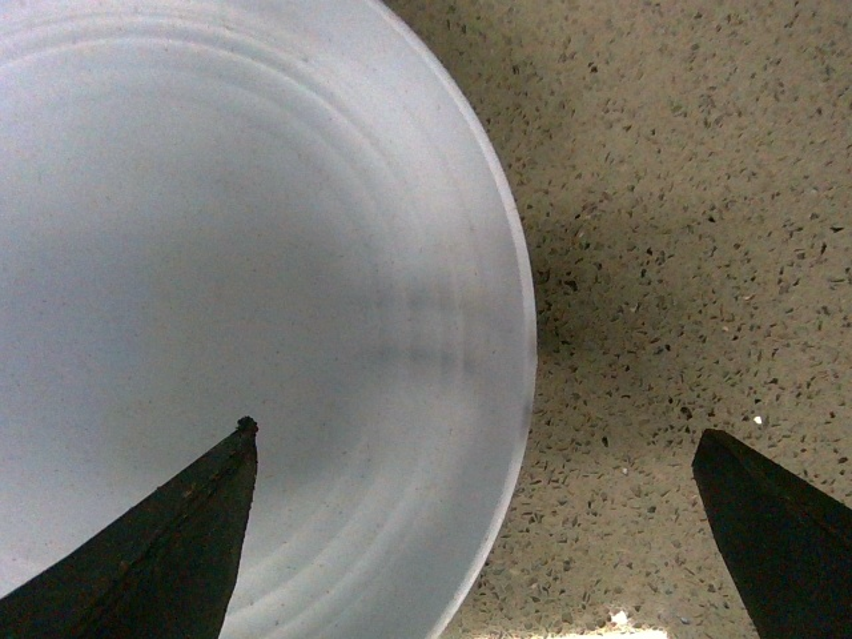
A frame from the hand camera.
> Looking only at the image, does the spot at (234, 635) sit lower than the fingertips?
yes
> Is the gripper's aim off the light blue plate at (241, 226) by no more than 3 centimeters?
no
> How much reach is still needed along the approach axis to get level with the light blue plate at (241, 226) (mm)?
65 millimeters
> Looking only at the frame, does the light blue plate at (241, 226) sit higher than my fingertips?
yes
